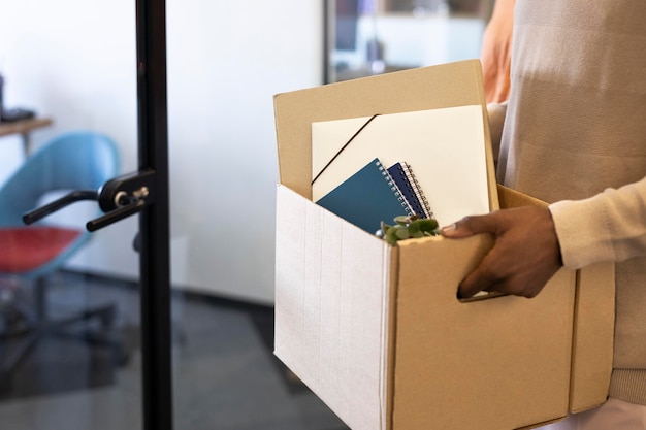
**Give your best guess for how wide the spiral notebook located at [367, 198] is. Say it as you would aloud.**
fourteen centimetres

**Camera-to-black elastic band range? Say it as you would aloud.**
two hundred seven centimetres

